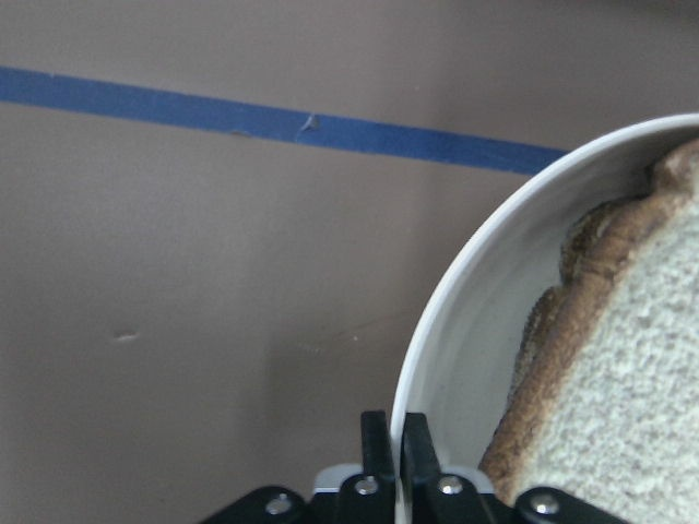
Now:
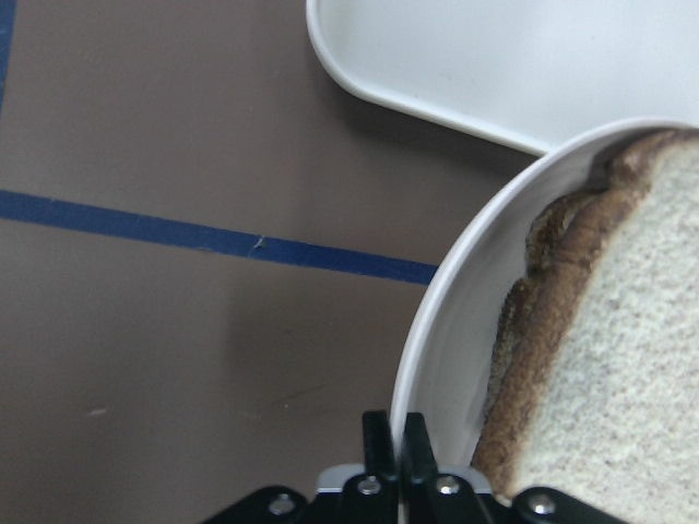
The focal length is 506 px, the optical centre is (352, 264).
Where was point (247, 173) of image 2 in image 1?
[286, 27]
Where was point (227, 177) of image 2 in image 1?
[261, 35]
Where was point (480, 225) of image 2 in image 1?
moved
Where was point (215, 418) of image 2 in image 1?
[267, 351]
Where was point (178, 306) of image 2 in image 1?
[212, 207]
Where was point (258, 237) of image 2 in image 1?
[307, 115]
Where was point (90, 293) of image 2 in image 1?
[105, 190]
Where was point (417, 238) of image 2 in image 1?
[529, 111]
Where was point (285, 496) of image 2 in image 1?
on the gripper
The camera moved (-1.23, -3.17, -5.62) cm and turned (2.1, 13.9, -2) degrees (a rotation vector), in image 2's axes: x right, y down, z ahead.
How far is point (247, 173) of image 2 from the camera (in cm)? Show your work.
In image 1: (286, 27)
Lens distortion: small
With the camera's turn undone = (286, 27) rotated by (-2.1, -13.9, 2) degrees = (165, 31)
Disparity in y = 31 - 173 = -142 px
Pixels from centre = 31 - 264 = -233 px
Depth = (focal length * move down - pixels from centre * move ahead) / disparity = (506 * (-3.17) - (-233) * (-5.62)) / (-142) = (-1604.02 - 1309.46) / (-142) = -2913.48 / (-142) = 20.5 cm
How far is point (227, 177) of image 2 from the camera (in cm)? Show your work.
In image 1: (261, 35)
Lens distortion: small
With the camera's turn undone = (261, 35) rotated by (-2.1, -13.9, 2) degrees = (137, 35)
Disparity in y = 35 - 177 = -142 px
Pixels from centre = 35 - 264 = -229 px
Depth = (focal length * move down - pixels from centre * move ahead) / disparity = (506 * (-3.17) - (-229) * (-5.62)) / (-142) = (-1604.02 - 1286.98) / (-142) = -2891 / (-142) = 20.4 cm
